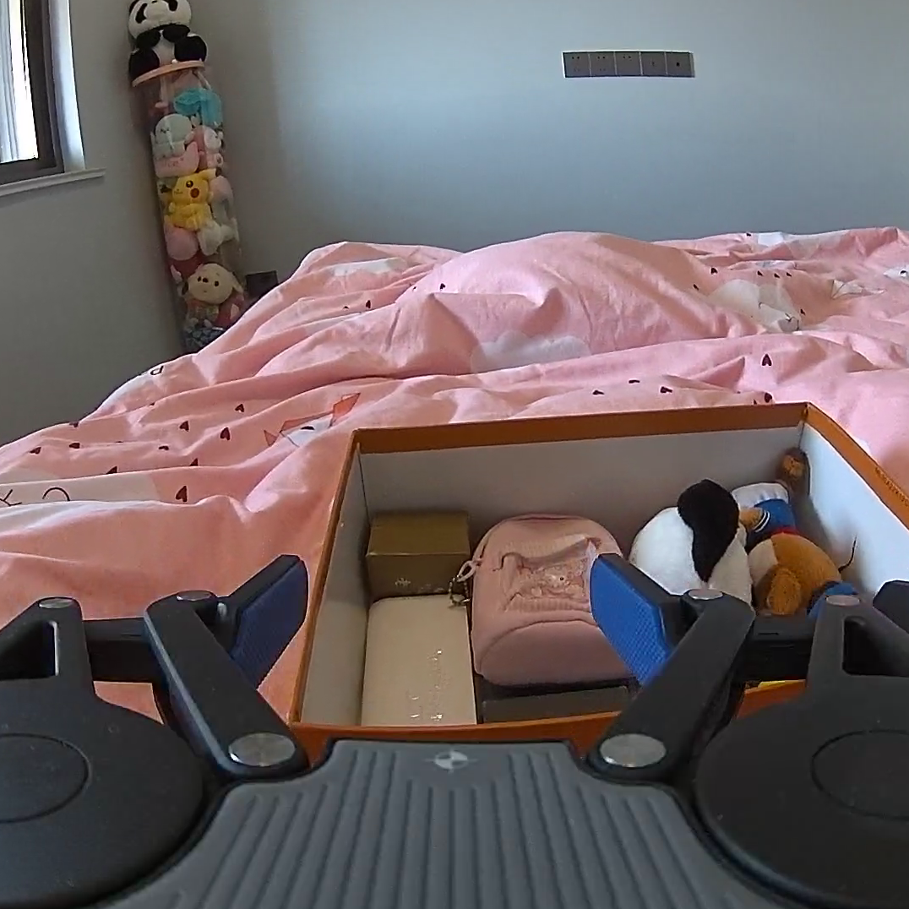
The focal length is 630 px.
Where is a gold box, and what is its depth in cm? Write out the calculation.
Pixel: (418, 547)
Edges: (365, 558), (470, 550)
Size in the image = √((470 - 365)² + (558 - 550)²) = 105 px
Physical size ≈ 5.9 cm
Depth = focal length · physical size / size in the image = 630 · 5.9 / 105 = 35.4 cm
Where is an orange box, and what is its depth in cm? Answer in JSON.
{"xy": [895, 494], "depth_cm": 26.8}
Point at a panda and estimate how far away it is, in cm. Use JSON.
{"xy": [161, 16], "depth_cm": 165.2}
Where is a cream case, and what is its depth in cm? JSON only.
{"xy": [418, 672], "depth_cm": 30.2}
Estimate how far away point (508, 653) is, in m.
0.283
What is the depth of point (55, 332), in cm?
147.5
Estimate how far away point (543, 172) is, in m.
1.956
